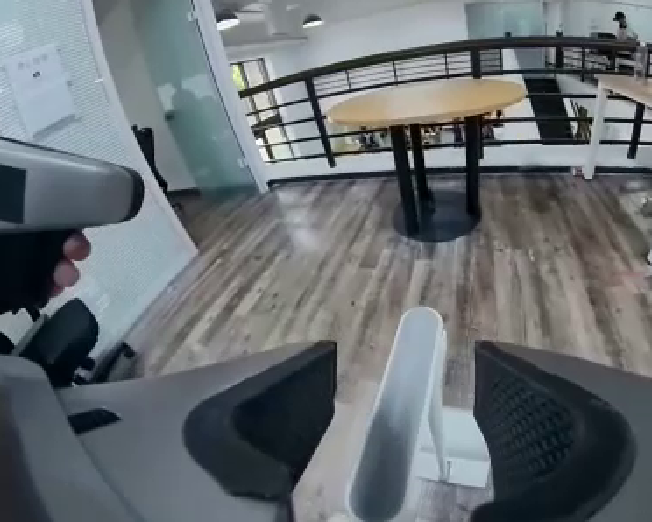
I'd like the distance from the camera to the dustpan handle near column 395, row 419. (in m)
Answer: 0.128 metres
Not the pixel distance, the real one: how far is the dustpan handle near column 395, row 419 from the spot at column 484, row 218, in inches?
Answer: 60.1 inches
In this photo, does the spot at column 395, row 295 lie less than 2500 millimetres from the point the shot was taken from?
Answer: yep
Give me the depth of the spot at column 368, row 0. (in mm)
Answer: 4455 millimetres
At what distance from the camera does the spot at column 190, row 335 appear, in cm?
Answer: 146.0 centimetres
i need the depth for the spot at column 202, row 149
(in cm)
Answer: 257.2 centimetres
